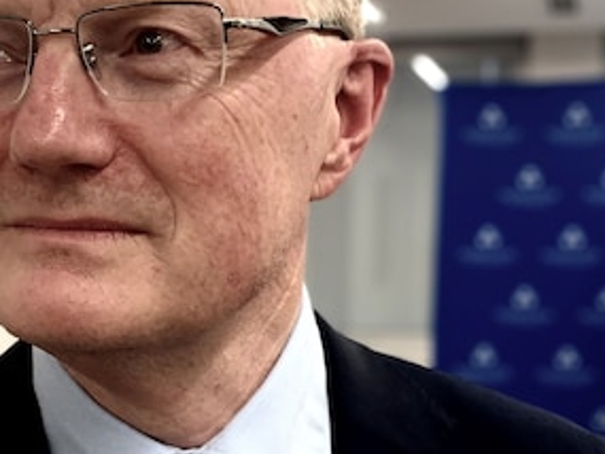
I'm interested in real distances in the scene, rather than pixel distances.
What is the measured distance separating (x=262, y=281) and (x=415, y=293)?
6.27 m

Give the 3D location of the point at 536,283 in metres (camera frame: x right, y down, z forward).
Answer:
(1.08, 0.26, 5.39)

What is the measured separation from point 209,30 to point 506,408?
0.45 m

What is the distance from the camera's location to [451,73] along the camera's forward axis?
7465 millimetres

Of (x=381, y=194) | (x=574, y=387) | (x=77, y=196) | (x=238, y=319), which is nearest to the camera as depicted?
(x=77, y=196)

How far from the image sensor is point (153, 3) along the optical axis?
2.34 ft

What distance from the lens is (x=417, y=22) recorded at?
6736 millimetres

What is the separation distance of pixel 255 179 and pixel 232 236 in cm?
4

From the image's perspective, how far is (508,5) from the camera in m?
6.51

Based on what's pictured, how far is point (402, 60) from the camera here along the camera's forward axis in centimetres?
716

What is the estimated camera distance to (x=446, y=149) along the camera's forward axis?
5.53 meters

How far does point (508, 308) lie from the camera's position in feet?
17.7

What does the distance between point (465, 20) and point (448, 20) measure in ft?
0.36

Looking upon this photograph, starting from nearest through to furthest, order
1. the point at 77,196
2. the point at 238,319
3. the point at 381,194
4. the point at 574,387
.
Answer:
the point at 77,196, the point at 238,319, the point at 574,387, the point at 381,194

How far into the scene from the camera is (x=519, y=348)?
538 cm

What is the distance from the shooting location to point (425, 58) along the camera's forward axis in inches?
290

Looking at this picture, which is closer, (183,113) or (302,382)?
(183,113)

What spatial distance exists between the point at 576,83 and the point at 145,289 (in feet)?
16.4

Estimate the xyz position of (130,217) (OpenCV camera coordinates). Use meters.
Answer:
(-0.11, -0.01, 0.72)

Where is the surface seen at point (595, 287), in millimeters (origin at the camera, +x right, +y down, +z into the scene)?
(1336, 279, 5350)

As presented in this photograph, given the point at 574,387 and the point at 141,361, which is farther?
the point at 574,387

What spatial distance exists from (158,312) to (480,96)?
4.97 meters

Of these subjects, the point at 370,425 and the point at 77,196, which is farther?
the point at 370,425
